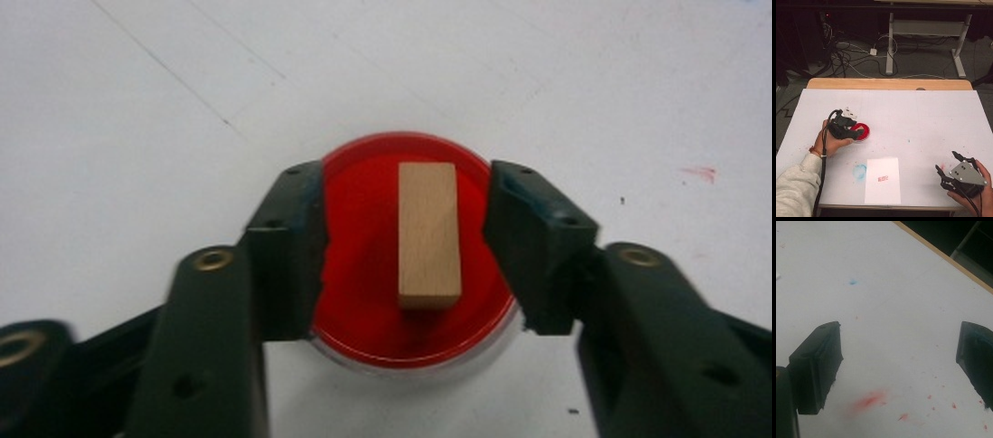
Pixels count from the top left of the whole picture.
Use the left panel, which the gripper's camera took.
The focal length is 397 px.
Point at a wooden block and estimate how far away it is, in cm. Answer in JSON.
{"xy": [428, 234], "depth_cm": 9.8}
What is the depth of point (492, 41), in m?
0.17
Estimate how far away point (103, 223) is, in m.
0.14
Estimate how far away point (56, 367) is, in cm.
5.4
